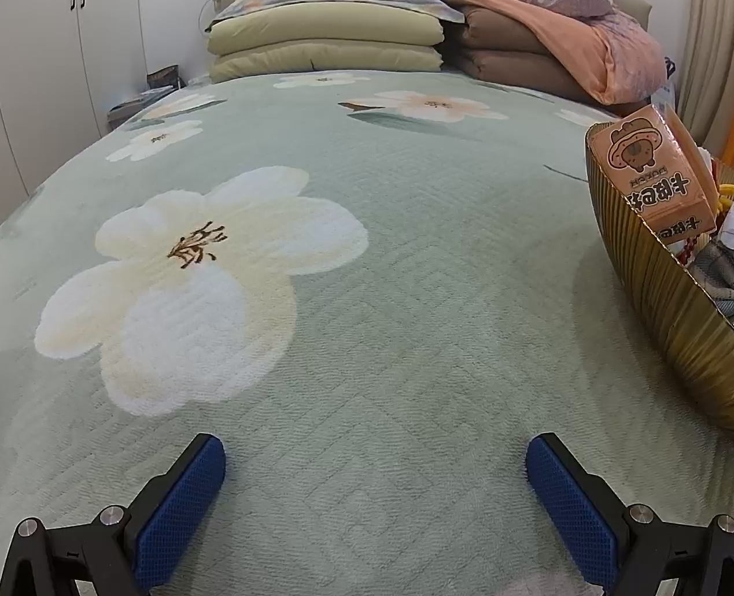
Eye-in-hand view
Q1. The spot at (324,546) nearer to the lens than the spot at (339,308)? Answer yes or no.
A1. Yes.

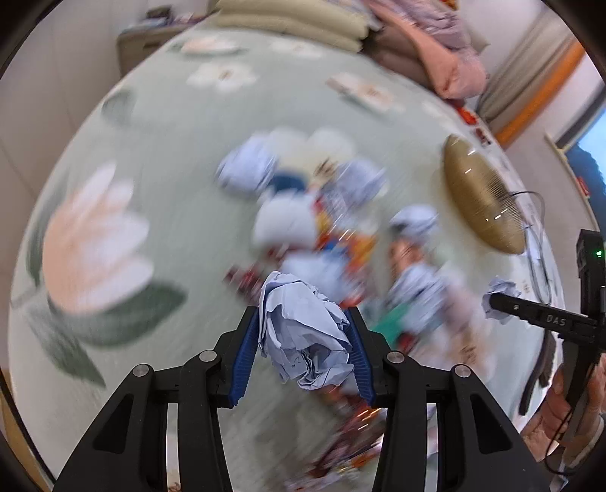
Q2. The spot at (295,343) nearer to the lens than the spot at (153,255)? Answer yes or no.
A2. Yes.

